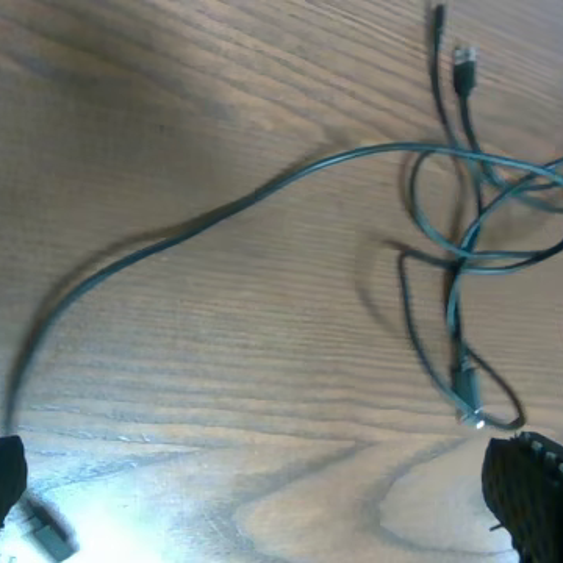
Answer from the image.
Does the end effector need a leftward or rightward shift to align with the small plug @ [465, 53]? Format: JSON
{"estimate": "right"}
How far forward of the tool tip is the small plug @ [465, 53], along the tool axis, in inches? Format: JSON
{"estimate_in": 13.4}
